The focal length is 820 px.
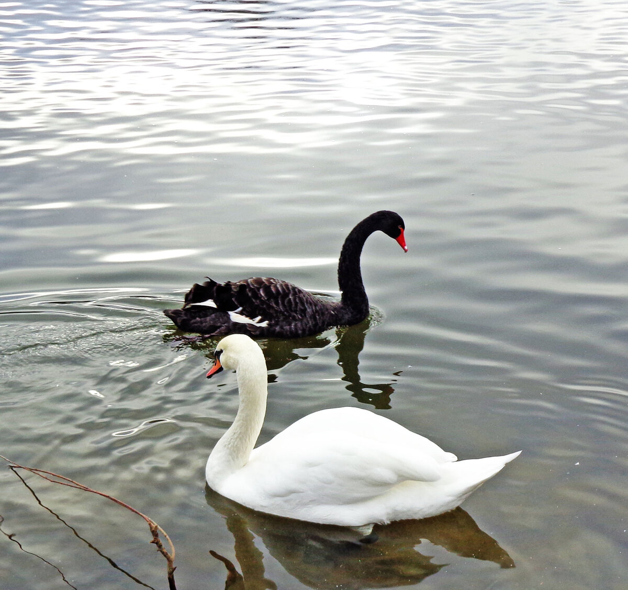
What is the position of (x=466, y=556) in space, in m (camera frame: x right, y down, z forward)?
(0.83, 1.43, 4.49)

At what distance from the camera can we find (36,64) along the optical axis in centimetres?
1795

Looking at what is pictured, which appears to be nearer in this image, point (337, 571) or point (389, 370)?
point (337, 571)

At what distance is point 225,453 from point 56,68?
1463cm

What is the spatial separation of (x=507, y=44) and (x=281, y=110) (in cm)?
746

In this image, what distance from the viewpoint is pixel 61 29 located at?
22859 millimetres

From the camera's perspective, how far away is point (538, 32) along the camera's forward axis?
20125 mm

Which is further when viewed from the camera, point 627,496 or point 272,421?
point 272,421

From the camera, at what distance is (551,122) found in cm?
1267

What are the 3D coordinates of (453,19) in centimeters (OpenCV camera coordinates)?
(405, -798, 2375)

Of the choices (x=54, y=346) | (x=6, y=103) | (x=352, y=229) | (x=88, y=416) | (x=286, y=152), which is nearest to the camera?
(x=88, y=416)

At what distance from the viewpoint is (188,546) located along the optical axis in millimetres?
4543

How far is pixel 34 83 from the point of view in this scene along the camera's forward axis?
16.2m

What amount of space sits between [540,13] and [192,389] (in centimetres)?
2009

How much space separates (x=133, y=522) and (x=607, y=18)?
71.3 ft

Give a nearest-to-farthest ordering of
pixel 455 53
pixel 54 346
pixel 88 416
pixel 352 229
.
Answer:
pixel 88 416
pixel 54 346
pixel 352 229
pixel 455 53

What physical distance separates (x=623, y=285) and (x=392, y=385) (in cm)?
286

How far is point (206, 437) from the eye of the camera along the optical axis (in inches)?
219

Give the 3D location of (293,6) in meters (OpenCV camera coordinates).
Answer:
(-0.65, -9.34, 26.59)

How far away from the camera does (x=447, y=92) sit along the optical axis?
14.9 metres

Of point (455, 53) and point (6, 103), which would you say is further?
point (455, 53)

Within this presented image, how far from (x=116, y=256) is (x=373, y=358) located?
3.21 m

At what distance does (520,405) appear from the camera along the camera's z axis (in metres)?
5.93
